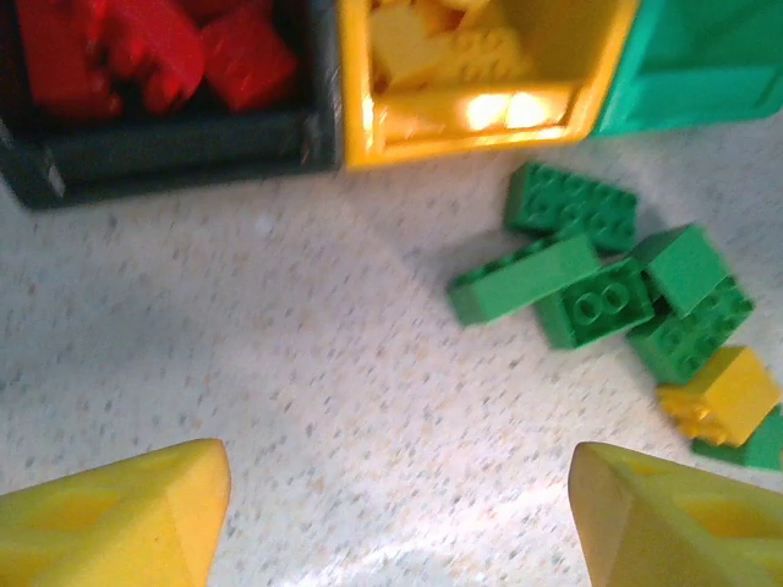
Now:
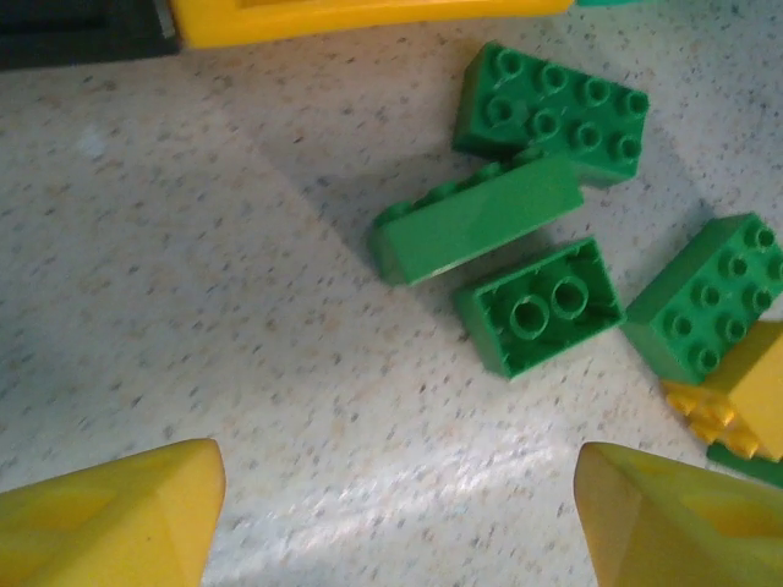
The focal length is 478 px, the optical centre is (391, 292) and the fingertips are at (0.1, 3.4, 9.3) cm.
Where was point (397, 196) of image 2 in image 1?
[465, 261]
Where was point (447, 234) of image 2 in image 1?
[510, 288]
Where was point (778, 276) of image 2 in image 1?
[738, 310]
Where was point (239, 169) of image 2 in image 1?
[359, 243]
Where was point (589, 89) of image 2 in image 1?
[598, 191]
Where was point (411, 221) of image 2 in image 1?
[487, 280]
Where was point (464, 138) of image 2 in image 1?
[513, 222]
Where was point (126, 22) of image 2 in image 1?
[313, 153]
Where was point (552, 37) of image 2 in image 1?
[569, 153]
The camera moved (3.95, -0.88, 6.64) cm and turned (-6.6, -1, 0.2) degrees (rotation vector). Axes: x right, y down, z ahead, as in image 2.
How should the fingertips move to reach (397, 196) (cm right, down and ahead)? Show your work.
In image 1: (465, 261)
Lens distortion: small
Without the rotation = (465, 261) rotated by (6.6, 1, -0.2) degrees = (474, 205)
Parallax in x = 474 - 397 = 77 px
Pixels from centre = 474 - 391 = 83 px
Depth = (focal length * move right - pixels from centre * move ahead) / parallax = (478 * 3.95 - 83 * 6.64) / 77 = (1888.1 - 551.12) / 77 = 1336.98 / 77 = 17.4 cm
Right of the camera = (x - centre x) * depth / focal length = (397 - 391) * 17.4 / 478 = 0.2 cm
Down from the camera = (y - centre y) * depth / focal length = (196 - 292) * 17.4 / 478 = -3.5 cm
From the fingertips = (right, down, depth) - fingertips = (0.2, -3.5, 17.4) - (0.1, 3.4, 9.3) = (0.1, -6.9, 8.1) cm
Is that point where the fingertips would close? no
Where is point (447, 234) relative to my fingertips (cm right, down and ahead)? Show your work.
In image 1: (510, 288)
Lens distortion: small
Without the rotation = (510, 288) rotated by (6.6, 1, -0.2) degrees = (520, 232)
Parallax in x = 520 - 447 = 73 px
Pixels from centre = 520 - 391 = 129 px
Depth = (focal length * move right - pixels from centre * move ahead) / parallax = (478 * 3.95 - 129 * 6.64) / 73 = (1888.1 - 856.56) / 73 = 1031.54 / 73 = 14.1 cm
Right of the camera = (x - centre x) * depth / focal length = (447 - 391) * 14.1 / 478 = 1.7 cm
Down from the camera = (y - centre y) * depth / focal length = (234 - 292) * 14.1 / 478 = -1.7 cm
From the fingertips = (right, down, depth) - fingertips = (1.7, -1.7, 14.1) - (0.1, 3.4, 9.3) = (1.6, -5.1, 4.8) cm
Is that point where the fingertips would close? no
